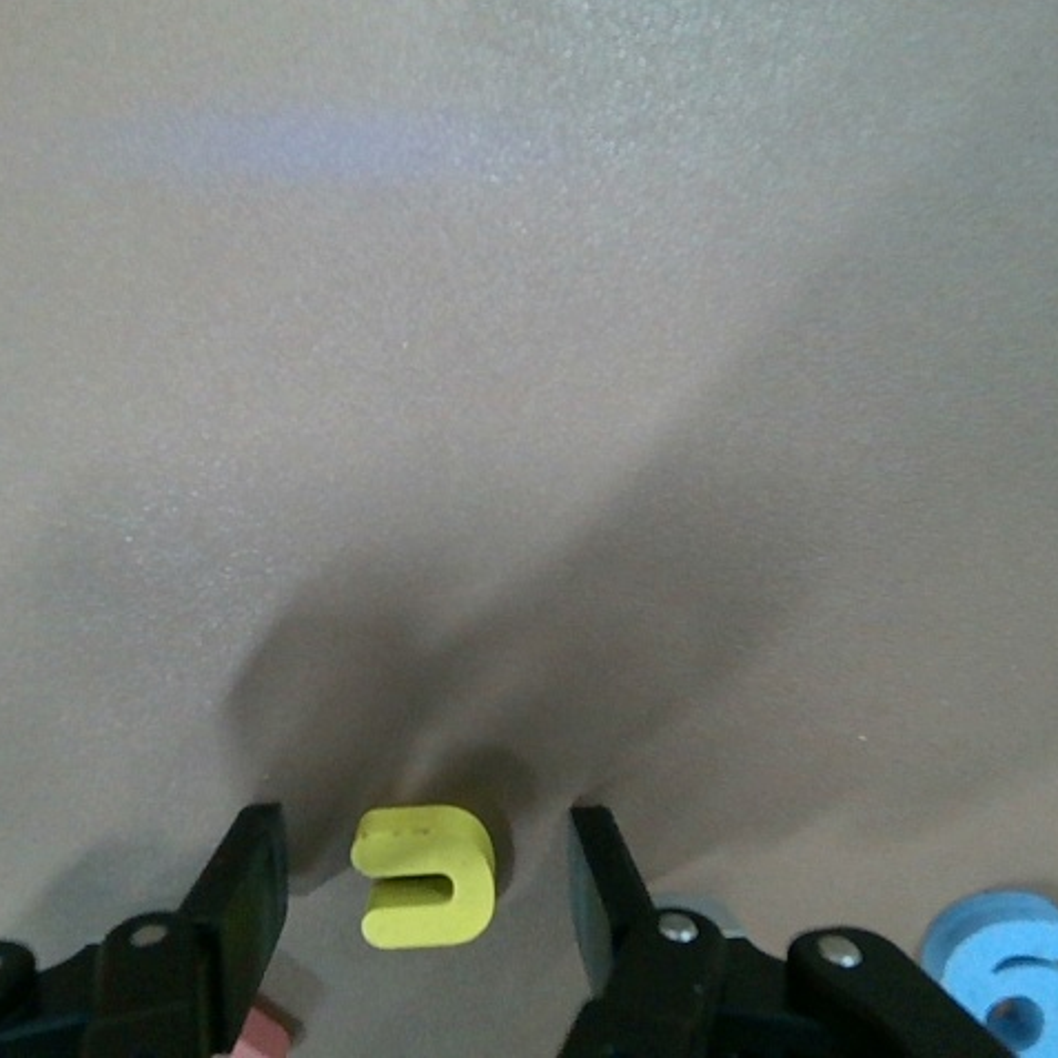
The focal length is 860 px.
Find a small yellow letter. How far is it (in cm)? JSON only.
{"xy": [433, 881], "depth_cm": 15.2}
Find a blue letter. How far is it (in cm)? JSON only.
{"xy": [1005, 972], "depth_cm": 14.8}
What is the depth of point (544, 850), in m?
0.154
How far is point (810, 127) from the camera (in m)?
0.125
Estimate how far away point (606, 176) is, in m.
0.128
